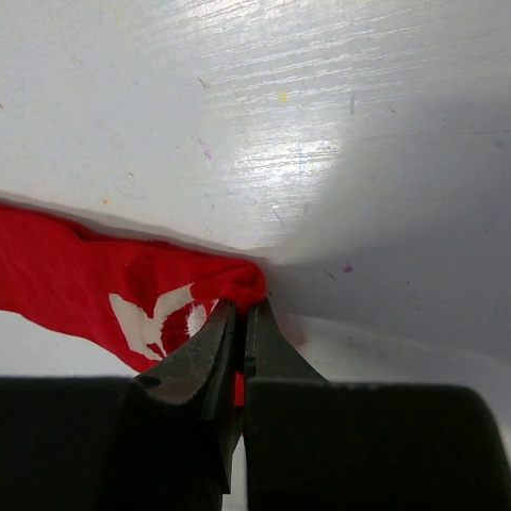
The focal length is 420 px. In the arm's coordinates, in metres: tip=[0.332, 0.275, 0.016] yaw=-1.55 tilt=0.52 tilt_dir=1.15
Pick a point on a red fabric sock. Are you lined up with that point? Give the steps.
Red fabric sock: at (132, 297)
Going straight down, the gripper lands at: (254, 294)
Error right in the picture ≈ -0.048 m
Error up in the picture ≈ -0.011 m
Picture right, in the arm's axes = (cos(yaw), sin(yaw)) = (cos(-1.55), sin(-1.55)) = (0.021, -1.000)
Picture up, in the arm's axes = (-sin(yaw), cos(yaw)) = (1.000, 0.021)
Move = error right · picture right + error up · picture up = -0.048 · (0.021, -1.000) + (-0.011) · (1.000, 0.021) = (-0.012, 0.048) m
Goal = tip + move = (0.332, 0.275) + (-0.012, 0.048) = (0.320, 0.323) m
Distance to move = √((-0.012)² + 0.048²) = 0.049 m
Lined up (within 0.02 m)? 0.049 ≥ 0.02, so no
